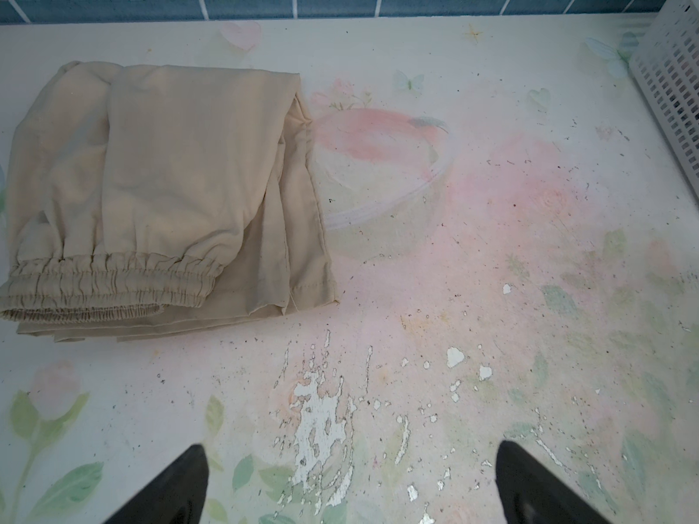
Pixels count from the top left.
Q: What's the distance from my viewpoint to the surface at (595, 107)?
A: That's 46.2 cm.
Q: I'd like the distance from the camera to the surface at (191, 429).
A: The camera is 25.4 cm from the surface at (191, 429).
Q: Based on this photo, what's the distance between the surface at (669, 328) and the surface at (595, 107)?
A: It's about 31.3 cm.
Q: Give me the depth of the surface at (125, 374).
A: 26.3 cm from the camera.
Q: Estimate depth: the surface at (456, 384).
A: Depth: 29.6 cm.
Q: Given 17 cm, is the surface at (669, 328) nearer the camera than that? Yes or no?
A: No
